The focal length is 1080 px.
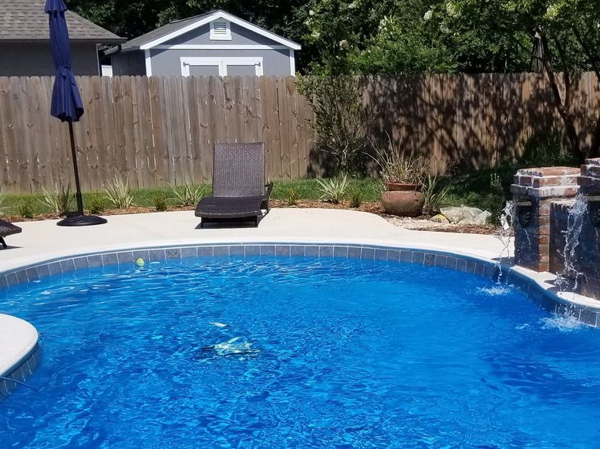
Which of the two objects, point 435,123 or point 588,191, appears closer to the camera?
point 588,191

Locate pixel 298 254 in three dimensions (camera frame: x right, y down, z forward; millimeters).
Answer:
(-5, 369, 13215)

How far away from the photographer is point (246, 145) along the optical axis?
51.1 feet

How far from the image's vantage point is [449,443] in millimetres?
6496

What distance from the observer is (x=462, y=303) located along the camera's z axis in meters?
10.4

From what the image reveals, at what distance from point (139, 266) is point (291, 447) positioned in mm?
6525

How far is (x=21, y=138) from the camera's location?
18.5m

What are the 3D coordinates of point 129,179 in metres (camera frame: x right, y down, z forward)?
(-2.85, -0.74, 19.13)

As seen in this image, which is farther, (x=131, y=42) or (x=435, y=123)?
(x=131, y=42)

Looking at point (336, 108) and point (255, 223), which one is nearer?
point (255, 223)

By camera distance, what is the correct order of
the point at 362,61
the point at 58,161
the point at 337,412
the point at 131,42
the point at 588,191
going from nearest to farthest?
1. the point at 337,412
2. the point at 588,191
3. the point at 58,161
4. the point at 362,61
5. the point at 131,42

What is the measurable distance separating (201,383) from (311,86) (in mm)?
12235

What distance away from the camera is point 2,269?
11.9m

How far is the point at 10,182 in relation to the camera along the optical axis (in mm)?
18599

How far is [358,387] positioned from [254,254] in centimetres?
568

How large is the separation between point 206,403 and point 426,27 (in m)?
13.8

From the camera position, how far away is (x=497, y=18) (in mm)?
15383

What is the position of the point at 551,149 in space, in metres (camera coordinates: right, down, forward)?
(4.98, -1.50, 21.34)

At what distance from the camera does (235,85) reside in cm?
1949

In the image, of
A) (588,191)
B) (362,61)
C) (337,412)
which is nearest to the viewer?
(337,412)

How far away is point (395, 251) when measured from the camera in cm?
1254

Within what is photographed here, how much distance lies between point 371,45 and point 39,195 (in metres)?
13.3

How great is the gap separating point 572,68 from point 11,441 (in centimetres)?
1392
